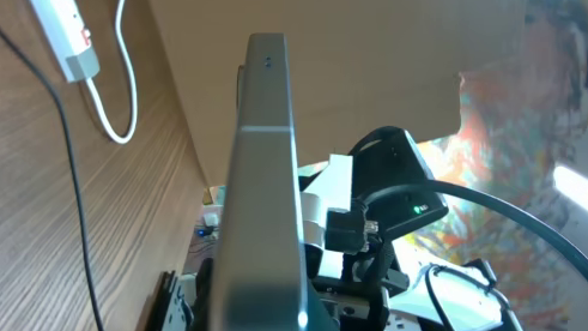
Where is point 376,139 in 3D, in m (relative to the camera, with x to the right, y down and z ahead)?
(0.055, -0.017, 0.266)

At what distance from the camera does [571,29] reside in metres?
2.535

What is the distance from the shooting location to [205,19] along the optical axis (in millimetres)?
808

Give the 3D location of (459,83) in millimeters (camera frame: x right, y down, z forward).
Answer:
(387, -194, 939)

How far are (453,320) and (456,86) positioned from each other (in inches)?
26.38

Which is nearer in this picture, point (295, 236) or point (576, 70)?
point (295, 236)

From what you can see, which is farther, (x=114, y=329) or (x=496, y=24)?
(x=496, y=24)

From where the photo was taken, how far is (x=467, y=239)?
122.87 inches

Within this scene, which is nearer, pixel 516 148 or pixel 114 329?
pixel 114 329

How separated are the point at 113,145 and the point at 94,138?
4.9 cm

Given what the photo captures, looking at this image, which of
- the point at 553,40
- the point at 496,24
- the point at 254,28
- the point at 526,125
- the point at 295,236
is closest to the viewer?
the point at 295,236

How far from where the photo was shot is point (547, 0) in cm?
244.4

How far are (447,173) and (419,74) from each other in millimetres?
2147

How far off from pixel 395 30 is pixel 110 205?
0.685 meters

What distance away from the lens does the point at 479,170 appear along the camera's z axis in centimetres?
290.7

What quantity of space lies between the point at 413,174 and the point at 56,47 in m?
0.407

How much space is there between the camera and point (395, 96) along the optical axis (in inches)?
36.63

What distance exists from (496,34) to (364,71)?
0.303m

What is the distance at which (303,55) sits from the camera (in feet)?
2.824

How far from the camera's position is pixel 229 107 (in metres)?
0.906

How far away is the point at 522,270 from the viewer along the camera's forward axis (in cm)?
329.9

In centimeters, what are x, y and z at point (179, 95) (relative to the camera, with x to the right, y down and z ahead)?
(-26.8, -16.3, 88.1)

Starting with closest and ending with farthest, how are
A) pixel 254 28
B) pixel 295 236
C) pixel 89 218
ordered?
pixel 295 236 < pixel 89 218 < pixel 254 28
